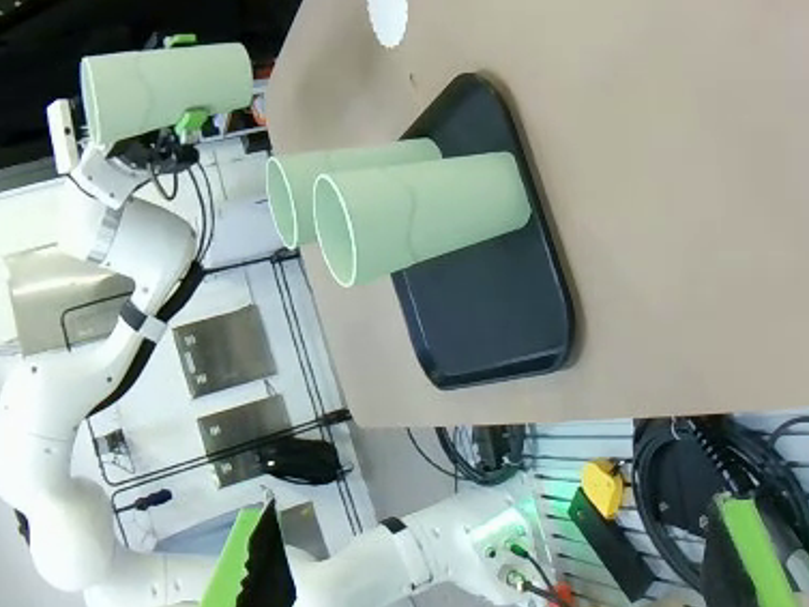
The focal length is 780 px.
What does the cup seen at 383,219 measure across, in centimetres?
6.9 centimetres.
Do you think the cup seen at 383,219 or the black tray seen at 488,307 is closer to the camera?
The cup.
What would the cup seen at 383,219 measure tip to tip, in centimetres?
16.7 centimetres.
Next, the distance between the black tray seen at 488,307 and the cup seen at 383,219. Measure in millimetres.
210 millimetres.
